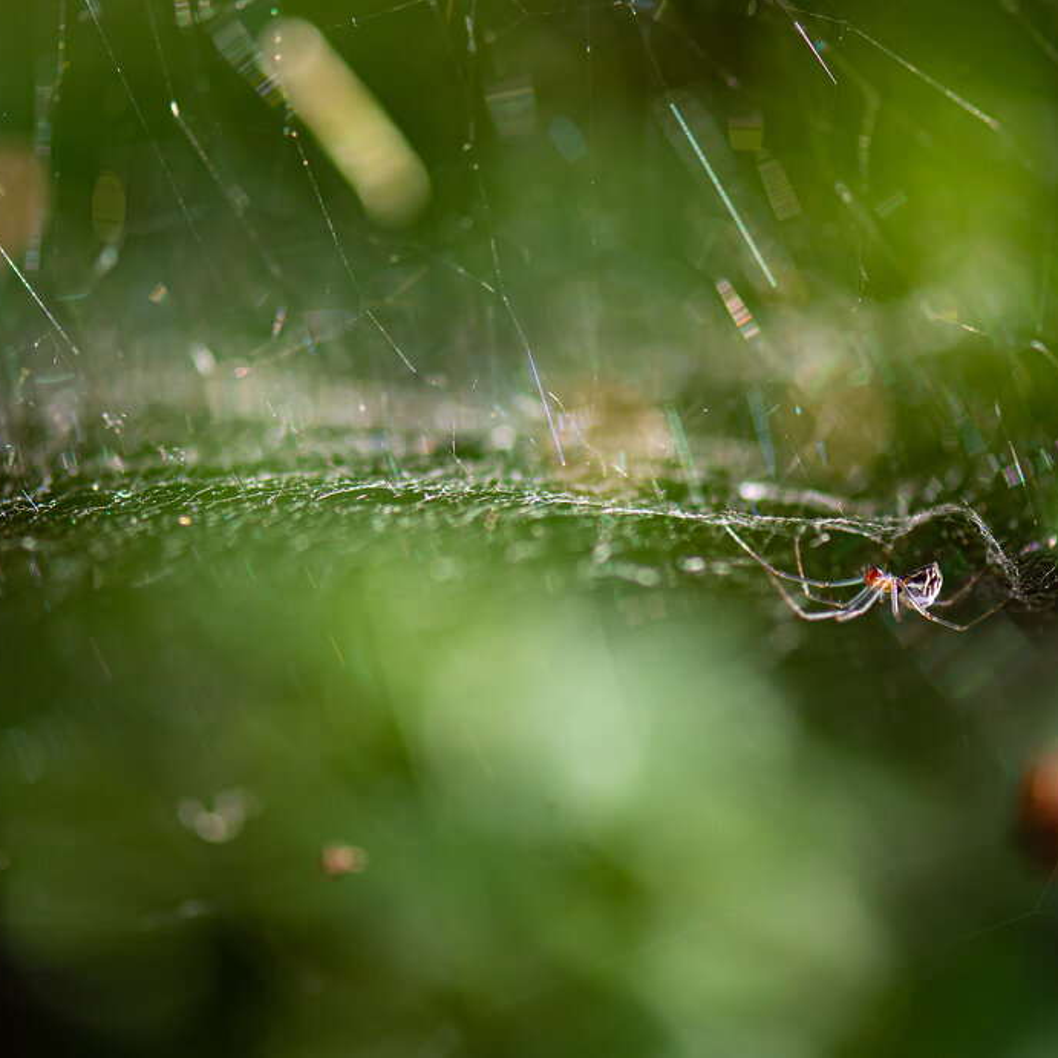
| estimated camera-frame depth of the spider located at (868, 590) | 9 centimeters. |
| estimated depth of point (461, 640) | 11 centimeters. |
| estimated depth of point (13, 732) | 11 centimeters. |
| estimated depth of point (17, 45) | 13 centimeters. |
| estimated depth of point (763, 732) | 10 centimeters. |
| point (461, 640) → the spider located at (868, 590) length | 4 centimeters. |
